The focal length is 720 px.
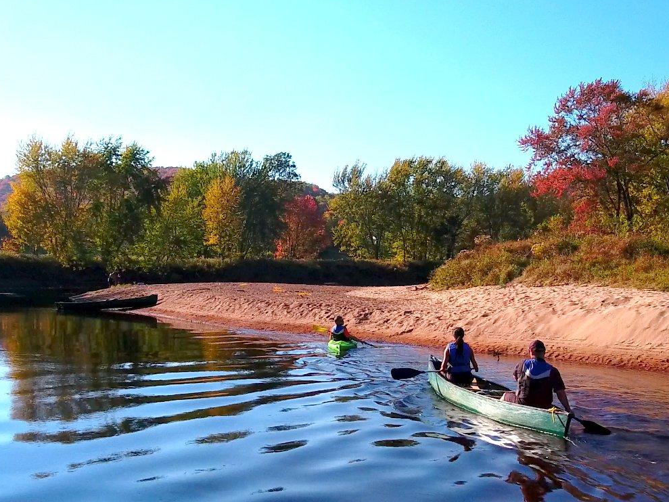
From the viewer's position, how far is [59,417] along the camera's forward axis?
529 inches

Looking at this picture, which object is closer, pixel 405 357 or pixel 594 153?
pixel 405 357

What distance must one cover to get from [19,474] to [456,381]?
28.9 feet

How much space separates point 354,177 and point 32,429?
69229 mm

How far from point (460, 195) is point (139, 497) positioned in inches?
2882

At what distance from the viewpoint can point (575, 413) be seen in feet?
44.4

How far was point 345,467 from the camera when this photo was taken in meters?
10.2

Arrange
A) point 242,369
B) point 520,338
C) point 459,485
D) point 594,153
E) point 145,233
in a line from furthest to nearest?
1. point 145,233
2. point 594,153
3. point 520,338
4. point 242,369
5. point 459,485

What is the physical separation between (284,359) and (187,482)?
40.6ft

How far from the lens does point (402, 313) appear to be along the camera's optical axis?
98.5 feet

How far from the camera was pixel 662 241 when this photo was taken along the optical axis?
30.9 metres

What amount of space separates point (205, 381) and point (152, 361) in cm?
453

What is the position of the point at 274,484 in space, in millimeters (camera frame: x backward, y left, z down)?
(-9379, 799, 3116)

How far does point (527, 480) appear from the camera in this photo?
9.79 m

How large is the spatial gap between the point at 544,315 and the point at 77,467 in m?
18.1

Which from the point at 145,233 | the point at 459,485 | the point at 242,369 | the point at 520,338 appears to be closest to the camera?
the point at 459,485

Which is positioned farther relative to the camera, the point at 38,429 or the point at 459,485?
the point at 38,429

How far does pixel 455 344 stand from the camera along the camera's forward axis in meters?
15.2

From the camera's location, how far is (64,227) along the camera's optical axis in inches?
2796

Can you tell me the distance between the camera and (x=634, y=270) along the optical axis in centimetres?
2871

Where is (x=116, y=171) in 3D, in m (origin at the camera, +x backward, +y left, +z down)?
(-72.70, 22.22, -8.03)

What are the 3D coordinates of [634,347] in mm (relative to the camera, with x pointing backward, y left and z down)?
(-20254, -8397, 2724)

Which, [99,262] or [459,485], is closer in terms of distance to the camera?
[459,485]
